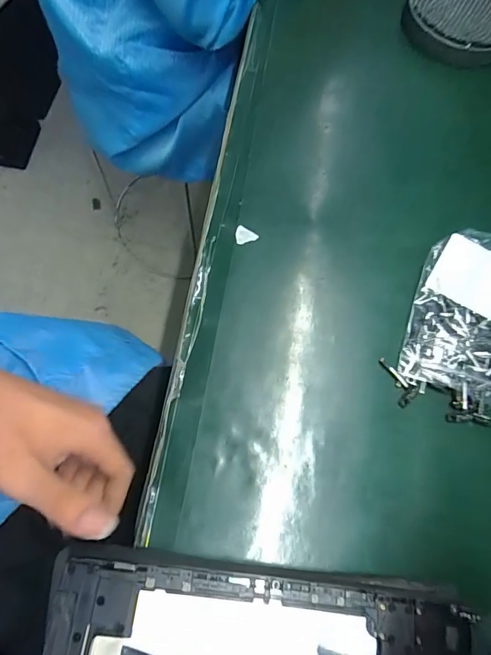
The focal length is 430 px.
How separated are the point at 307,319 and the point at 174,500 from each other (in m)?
0.162

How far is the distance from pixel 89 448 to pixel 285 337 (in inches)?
6.14

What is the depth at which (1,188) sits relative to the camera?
3.967 feet

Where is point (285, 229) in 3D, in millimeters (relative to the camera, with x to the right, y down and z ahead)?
(34, -81, 357)

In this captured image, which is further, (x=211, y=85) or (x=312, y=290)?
(x=211, y=85)

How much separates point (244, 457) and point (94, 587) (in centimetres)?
11.5

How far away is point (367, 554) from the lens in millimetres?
275

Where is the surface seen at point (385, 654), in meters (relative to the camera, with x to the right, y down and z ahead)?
(0.080, 0.186, 0.235)

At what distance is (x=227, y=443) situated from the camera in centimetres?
29.3

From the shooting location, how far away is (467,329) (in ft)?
1.052

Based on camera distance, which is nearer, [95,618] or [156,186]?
[95,618]

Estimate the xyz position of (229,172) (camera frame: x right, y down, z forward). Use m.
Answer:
(-0.013, -0.135, 0.375)

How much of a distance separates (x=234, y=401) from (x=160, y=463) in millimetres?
65

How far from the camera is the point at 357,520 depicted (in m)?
0.282

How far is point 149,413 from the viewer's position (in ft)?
1.522

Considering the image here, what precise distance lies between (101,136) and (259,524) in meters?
0.742

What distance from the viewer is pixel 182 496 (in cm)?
28.1

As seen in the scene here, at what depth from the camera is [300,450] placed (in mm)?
295

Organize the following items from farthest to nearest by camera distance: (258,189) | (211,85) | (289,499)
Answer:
(211,85), (258,189), (289,499)

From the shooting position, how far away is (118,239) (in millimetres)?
1166

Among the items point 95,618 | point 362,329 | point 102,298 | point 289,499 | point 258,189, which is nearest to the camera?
point 95,618

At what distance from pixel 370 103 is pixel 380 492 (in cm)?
37.6

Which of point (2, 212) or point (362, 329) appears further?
point (2, 212)
